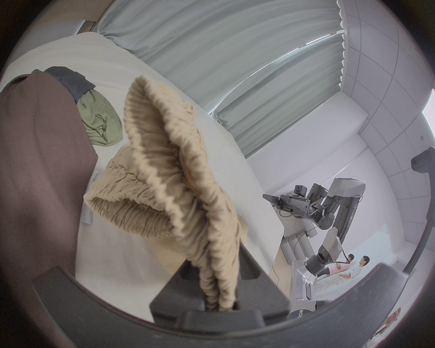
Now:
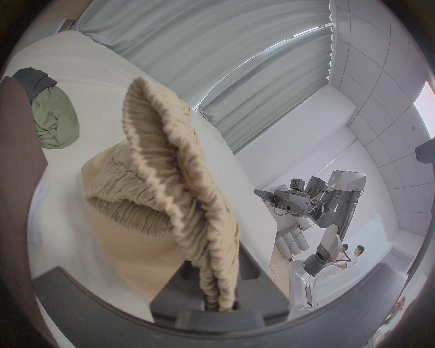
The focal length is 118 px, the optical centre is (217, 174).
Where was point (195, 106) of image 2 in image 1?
[211, 111]
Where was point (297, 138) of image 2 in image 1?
[309, 144]
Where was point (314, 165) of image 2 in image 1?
[325, 173]
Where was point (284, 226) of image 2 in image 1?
[292, 232]
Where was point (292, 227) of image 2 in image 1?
[299, 233]
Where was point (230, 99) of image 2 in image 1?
[243, 105]
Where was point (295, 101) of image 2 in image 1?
[308, 108]
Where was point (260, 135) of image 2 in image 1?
[272, 140]
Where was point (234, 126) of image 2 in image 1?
[247, 131]
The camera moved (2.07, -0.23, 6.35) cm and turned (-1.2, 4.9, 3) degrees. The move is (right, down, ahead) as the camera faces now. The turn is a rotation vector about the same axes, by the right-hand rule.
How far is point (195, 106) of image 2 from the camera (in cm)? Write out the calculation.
Match in image 1: (211, 111)
Lens distortion: too large to triangulate
Depth ≈ 121.0 cm
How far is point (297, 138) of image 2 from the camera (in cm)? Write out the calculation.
Match in image 1: (309, 144)
Lens distortion: too large to triangulate
Depth ≈ 183.9 cm
